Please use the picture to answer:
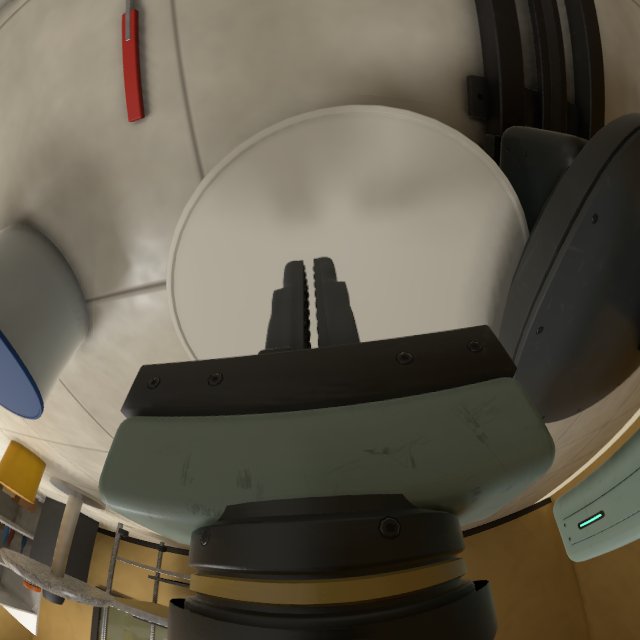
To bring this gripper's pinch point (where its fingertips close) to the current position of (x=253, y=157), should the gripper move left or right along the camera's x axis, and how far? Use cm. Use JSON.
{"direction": "left", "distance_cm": 3.8}

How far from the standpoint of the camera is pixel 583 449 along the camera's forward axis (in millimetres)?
1283

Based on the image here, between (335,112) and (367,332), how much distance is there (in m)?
0.182

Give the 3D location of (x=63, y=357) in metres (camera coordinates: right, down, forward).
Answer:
(-0.449, 0.066, 0.362)

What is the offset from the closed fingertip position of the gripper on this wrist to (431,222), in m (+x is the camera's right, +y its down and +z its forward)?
(0.089, -0.047, 0.035)

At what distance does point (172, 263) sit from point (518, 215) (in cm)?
28.5

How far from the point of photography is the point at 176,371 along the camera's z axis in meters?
0.077

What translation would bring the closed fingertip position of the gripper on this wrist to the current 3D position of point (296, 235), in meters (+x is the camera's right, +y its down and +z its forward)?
(-0.011, -0.035, 0.038)

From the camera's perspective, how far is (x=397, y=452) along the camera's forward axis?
2.01 inches

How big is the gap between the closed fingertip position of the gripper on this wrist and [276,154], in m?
0.084

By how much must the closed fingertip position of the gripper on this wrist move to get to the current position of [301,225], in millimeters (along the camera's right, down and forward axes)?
(-8, -41, 34)

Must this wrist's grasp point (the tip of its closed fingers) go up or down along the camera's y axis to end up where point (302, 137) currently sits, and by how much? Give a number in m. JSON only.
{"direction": "up", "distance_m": 0.090}

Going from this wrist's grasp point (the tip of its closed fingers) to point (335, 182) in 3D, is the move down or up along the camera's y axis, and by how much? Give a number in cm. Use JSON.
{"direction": "up", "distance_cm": 6.6}

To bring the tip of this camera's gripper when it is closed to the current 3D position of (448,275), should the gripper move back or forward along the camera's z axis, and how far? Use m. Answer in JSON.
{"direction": "forward", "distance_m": 0.063}

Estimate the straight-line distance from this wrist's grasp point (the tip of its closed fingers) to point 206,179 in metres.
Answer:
0.099

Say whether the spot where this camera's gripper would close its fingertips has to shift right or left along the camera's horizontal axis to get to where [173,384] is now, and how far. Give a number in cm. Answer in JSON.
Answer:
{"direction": "left", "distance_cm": 3.6}

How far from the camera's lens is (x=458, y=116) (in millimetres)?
281

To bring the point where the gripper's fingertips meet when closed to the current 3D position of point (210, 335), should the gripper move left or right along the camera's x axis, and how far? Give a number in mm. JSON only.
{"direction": "left", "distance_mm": 95}

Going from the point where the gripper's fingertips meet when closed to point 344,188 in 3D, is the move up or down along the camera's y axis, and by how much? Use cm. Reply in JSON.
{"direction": "up", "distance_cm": 6.3}

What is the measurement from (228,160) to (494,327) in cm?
28.5
